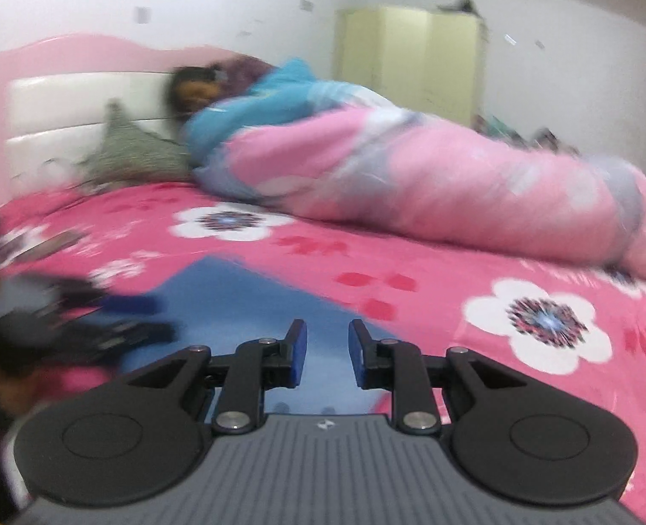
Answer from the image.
Estimate how far from the lens pixel x=547, y=72 is. [meters]
Answer:
1.587 meters
what depth is pixel x=212, y=135 at
[meters]
Answer:
0.776 meters
Is it pixel x=149, y=184 or pixel x=270, y=511 that's farther from the camera?
Answer:
Pixel x=149, y=184
Looking at this photo, what's the depth of pixel x=393, y=198? [meters]
Answer:
0.584 meters
Does the gap between the lens and pixel x=315, y=172 exceed 0.4 meters?
Answer:
Yes
